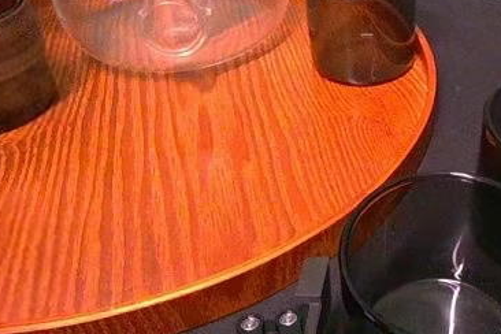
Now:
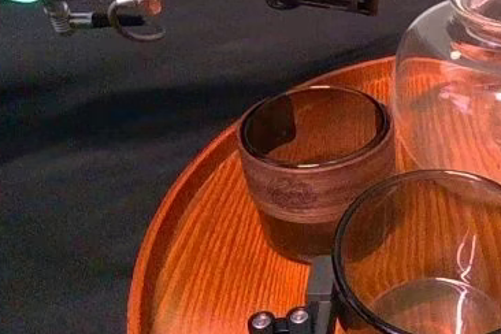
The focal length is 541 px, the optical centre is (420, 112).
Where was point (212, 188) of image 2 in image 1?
out of view
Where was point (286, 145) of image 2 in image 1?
out of view
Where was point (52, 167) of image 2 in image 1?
out of view
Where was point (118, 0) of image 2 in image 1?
out of view
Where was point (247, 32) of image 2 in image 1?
out of view
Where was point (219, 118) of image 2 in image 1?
out of view
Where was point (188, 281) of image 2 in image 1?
out of view
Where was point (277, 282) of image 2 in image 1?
out of view
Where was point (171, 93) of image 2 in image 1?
out of view
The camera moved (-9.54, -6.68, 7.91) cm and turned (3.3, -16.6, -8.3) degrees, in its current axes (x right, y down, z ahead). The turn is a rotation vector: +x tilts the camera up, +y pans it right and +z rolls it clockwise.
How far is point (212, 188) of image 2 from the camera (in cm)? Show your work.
Match in image 1: out of view, so can't triangulate
Depth by eye ≈ 29.6 cm
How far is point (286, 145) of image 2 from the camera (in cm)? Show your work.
Match in image 1: out of view, so can't triangulate
Depth by eye ≈ 28.1 cm
